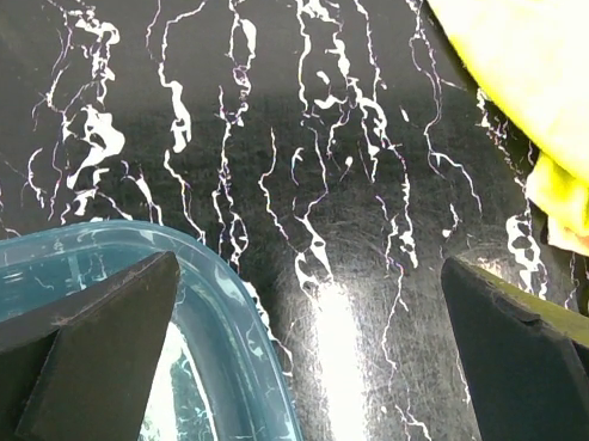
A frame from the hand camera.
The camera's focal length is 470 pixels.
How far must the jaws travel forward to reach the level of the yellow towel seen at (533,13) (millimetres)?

278 mm.

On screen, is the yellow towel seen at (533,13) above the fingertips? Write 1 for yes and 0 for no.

1.

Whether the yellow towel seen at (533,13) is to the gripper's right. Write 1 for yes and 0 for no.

1

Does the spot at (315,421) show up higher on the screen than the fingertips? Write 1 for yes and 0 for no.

0.

